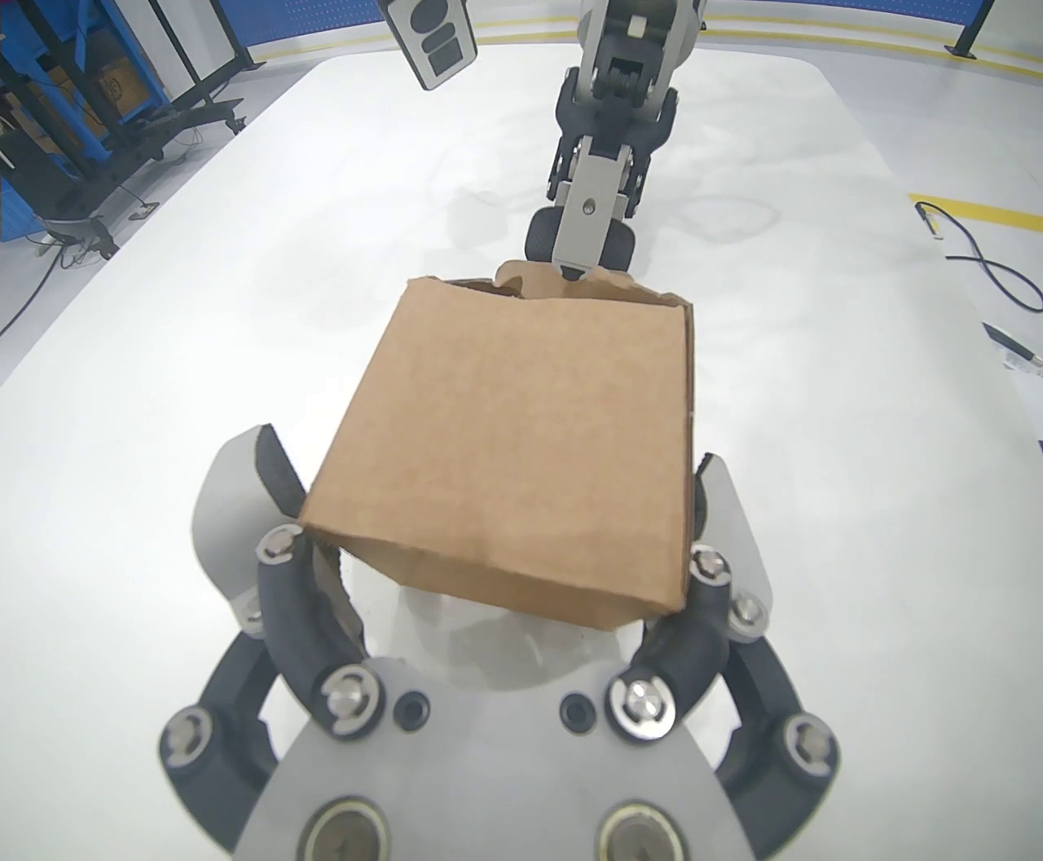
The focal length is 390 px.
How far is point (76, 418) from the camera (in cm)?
21.0
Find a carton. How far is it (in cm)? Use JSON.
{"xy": [523, 439], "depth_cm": 8.4}
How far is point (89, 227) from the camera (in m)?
1.383
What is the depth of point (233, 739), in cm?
6.2
